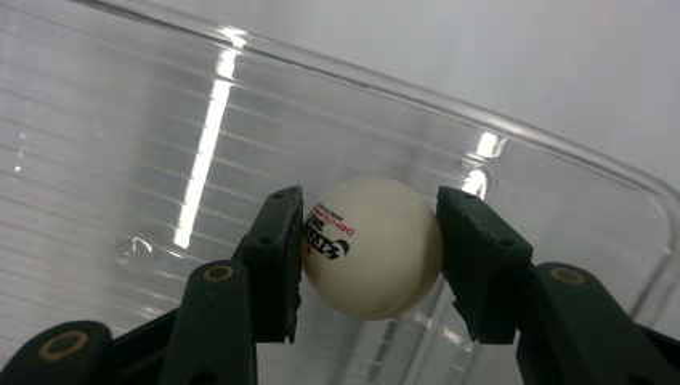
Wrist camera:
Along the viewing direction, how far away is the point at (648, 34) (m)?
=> Roughly 0.122 m
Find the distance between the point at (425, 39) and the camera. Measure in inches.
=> Roughly 4.9 in
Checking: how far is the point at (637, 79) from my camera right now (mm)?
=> Roughly 125 mm
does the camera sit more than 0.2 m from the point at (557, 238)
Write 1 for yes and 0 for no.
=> 0
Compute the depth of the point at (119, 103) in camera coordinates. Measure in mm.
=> Roughly 133 mm
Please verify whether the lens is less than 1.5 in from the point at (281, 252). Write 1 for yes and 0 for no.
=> 0
